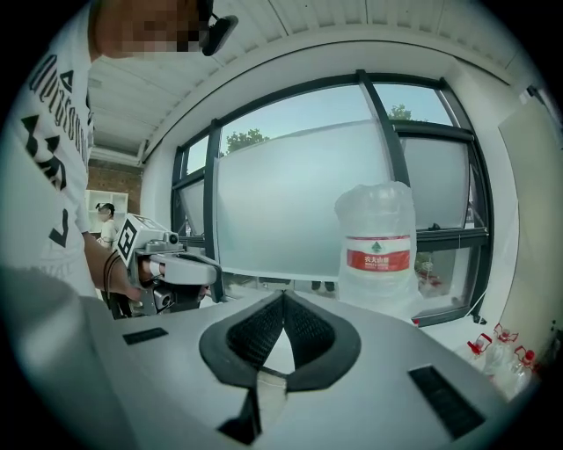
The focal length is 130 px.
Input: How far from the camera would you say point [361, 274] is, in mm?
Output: 359
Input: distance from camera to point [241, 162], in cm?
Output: 124.4
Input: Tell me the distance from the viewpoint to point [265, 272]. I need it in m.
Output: 1.171
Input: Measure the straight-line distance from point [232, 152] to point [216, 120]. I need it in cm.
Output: 60.7
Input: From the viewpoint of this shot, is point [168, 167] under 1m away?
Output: No.
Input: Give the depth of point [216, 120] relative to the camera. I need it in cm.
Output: 132.5
